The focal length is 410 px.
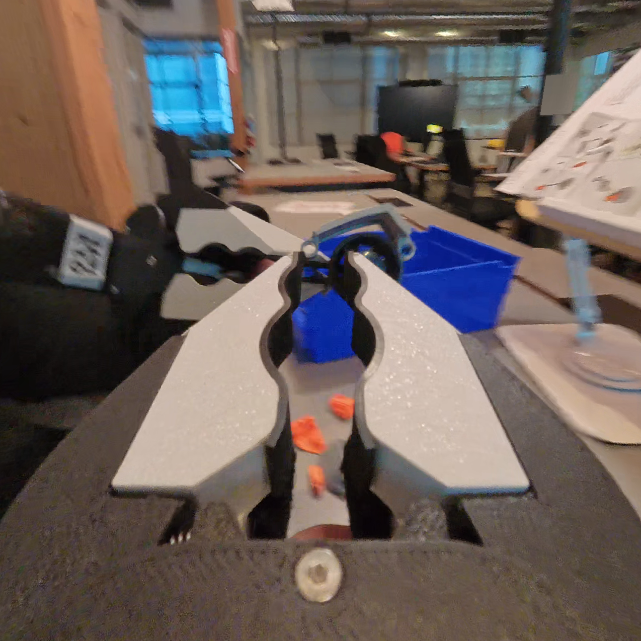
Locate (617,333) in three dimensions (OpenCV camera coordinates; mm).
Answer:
(382, 14, 522)

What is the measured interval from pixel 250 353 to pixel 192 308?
140mm

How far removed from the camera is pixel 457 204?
2.924 metres

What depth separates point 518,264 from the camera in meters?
0.802

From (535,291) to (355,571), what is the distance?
0.724 metres

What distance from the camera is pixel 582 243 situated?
45.6 cm

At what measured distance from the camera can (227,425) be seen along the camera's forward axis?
0.074 meters

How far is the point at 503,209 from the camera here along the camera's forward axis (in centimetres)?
270.4

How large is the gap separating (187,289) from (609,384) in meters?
0.432

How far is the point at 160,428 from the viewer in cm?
7.3

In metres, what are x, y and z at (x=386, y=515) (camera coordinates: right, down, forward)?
(0.047, 0.137, 0.299)

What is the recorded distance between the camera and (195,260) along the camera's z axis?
0.249 metres

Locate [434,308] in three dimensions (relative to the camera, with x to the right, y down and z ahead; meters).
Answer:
(0.142, -0.019, 0.506)

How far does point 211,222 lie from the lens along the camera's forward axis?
0.716 ft

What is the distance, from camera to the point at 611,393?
41.7cm
